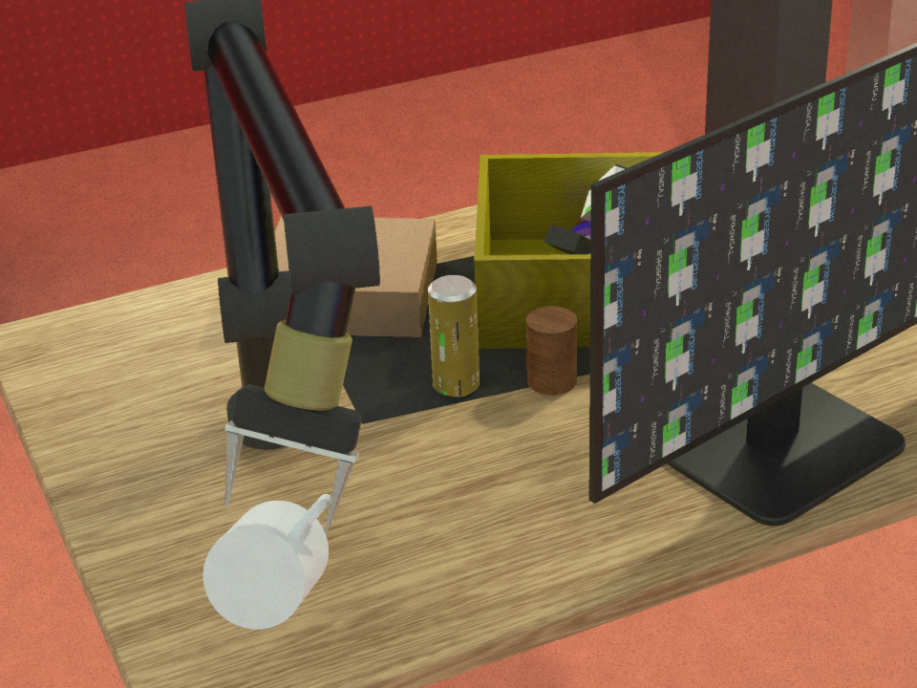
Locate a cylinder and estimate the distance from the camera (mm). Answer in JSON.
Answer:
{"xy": [551, 350], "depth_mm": 1953}

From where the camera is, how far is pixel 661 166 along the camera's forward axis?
1.551 meters

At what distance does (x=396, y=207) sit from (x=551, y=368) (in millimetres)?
2240

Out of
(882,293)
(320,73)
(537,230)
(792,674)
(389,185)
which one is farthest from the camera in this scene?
(320,73)

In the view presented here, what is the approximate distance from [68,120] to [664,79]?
1555mm

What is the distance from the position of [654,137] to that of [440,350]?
257.7 centimetres

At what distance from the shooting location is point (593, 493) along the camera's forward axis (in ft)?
5.546

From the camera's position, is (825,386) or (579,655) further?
(579,655)

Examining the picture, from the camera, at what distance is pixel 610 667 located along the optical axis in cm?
285.4

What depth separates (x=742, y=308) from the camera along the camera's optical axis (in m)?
1.717

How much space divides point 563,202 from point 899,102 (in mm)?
588

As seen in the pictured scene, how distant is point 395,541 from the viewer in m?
1.782

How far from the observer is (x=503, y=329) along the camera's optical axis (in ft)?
6.740

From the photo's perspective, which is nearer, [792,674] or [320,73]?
[792,674]

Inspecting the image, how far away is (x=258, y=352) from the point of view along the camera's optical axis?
1.869 metres

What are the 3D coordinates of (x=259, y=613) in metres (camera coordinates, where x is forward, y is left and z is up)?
(1.528, 0.172, -0.233)

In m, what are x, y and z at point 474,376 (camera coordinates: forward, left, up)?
(1.979, -0.018, -0.036)

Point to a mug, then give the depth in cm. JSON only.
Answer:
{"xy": [266, 563], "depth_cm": 151.9}

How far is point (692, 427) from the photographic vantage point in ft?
5.729
